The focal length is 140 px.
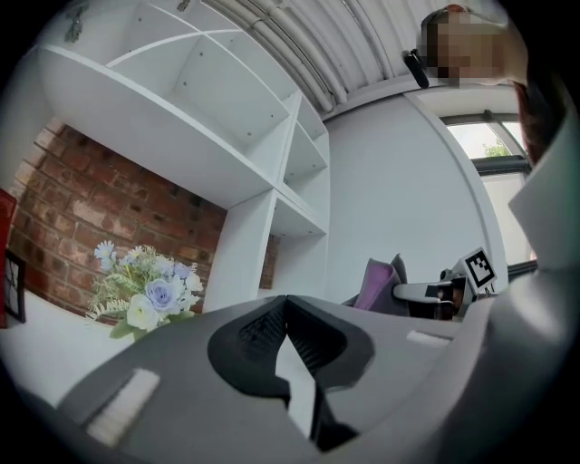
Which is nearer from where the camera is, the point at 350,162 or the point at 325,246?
the point at 325,246

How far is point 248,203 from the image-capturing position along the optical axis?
347mm

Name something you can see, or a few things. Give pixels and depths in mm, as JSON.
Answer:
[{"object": "cloth", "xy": [381, 283], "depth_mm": 203}]

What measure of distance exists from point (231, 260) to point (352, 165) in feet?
3.385

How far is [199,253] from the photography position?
0.419 m

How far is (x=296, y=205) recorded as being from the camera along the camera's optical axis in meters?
0.353

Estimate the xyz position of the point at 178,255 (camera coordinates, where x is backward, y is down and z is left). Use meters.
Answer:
(-0.365, 0.078, 0.350)

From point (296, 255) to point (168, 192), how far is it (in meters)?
0.505

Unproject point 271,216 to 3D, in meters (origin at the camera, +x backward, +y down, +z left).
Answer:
(-0.280, -0.030, 0.036)

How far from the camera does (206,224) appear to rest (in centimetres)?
44.6

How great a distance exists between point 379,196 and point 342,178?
1.032 ft

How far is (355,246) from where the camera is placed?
72.1 cm

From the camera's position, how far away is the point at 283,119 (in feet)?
1.324

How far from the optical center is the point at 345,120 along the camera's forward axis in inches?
44.87

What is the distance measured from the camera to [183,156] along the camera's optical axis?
0.217 meters

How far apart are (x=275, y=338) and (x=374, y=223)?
78.8 centimetres

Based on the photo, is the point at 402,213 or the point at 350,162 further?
the point at 350,162
